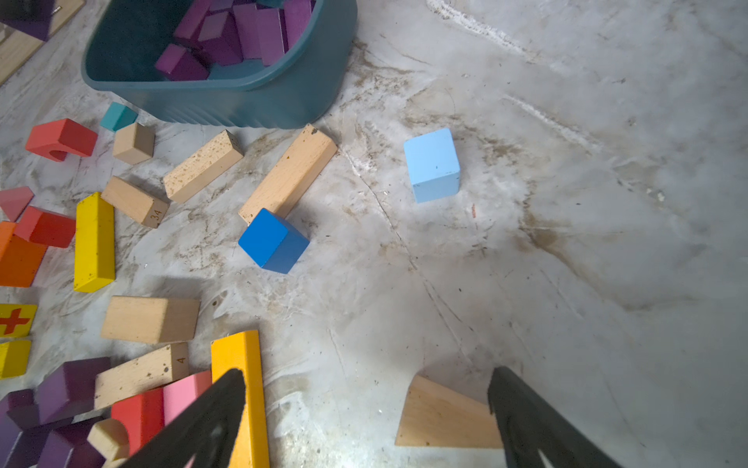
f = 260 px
Q: If the image were rotated by four quarter turns, would the purple bar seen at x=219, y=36 sit on the left or right?
A. right
B. left
A: B. left
Q: Taking the top-left corner as the origin, which would have the maximum y pixel coordinate, the dark blue cube seen at x=271, y=241 or the purple bar?
A. the dark blue cube
B. the purple bar
A: A. the dark blue cube
